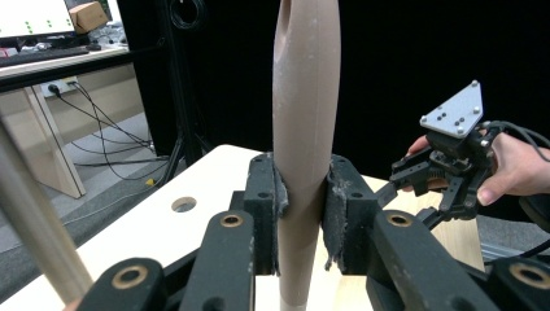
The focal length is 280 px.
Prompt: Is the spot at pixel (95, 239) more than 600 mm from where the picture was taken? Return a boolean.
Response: false

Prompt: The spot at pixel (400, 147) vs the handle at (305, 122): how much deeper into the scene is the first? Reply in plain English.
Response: The front-to-back separation from the handle at (305, 122) back to the spot at pixel (400, 147) is 1089 mm.

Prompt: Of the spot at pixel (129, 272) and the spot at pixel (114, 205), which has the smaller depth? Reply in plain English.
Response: In the comparison between the spot at pixel (129, 272) and the spot at pixel (114, 205), the closer to the camera is the spot at pixel (129, 272).

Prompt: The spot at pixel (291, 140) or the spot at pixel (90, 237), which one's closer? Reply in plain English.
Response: Checking the spot at pixel (90, 237) against the spot at pixel (291, 140), the one with less depth is the spot at pixel (291, 140).

